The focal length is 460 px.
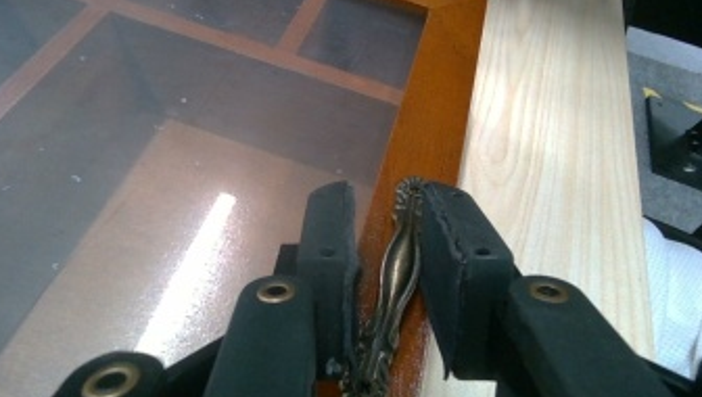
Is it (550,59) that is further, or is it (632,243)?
(550,59)

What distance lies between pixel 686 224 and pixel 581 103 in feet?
4.24

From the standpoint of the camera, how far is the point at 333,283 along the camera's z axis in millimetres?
76

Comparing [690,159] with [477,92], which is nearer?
[477,92]

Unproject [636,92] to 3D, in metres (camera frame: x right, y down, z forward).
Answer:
(0.967, -0.358, 1.541)

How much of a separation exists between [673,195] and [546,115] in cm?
135.0

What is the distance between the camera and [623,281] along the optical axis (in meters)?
0.20

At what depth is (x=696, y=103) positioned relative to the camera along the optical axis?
1.56 meters

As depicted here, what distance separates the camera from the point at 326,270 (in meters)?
0.08

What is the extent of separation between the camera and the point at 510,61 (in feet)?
0.87

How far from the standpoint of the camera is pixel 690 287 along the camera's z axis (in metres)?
0.27

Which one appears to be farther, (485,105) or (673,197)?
(673,197)

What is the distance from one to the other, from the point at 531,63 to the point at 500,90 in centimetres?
3.7

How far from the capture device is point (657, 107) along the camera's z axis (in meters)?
1.49

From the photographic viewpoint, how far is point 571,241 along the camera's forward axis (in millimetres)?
205

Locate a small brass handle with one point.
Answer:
(400, 264)

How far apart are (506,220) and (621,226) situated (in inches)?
2.34

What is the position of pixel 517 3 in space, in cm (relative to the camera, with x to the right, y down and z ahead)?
(11.1, -13.0, 30.1)
